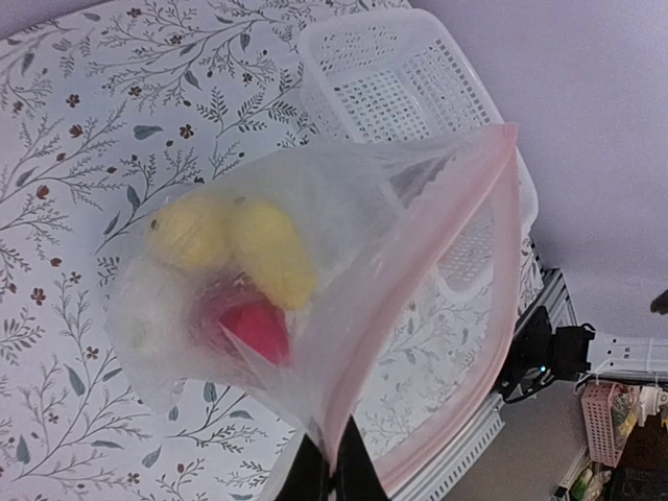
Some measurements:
Q1. Compared with point (81, 271), is point (431, 86) farther from the camera?
a: Yes
b: No
A1. a

Q2. From the camera, how far is point (614, 132)?
a: 44.2 cm
b: 64.1 cm
A2. a

Q3. Checking: how far is point (614, 132) from point (404, 140)?
a: 37.0 cm
b: 22.6 cm
c: 13.8 cm
A3. a

